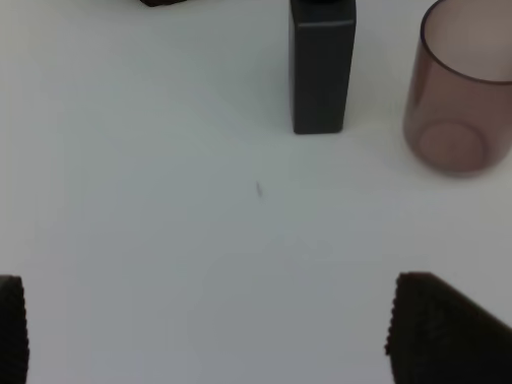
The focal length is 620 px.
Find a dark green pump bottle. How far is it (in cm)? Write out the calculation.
Pixel: (324, 48)
Edge pixels: (292, 15), (356, 15)
Span in the image = 356 - 292 = 64 px
Real span ≈ 3.5 cm
Distance from the camera = focal length * real span / span in the image = 620 * 3.5 / 64 = 33.9 cm
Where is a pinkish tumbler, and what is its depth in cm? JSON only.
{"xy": [461, 84], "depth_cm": 31.6}
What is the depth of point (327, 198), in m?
0.396
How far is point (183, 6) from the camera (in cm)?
51.2
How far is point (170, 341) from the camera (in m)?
0.354
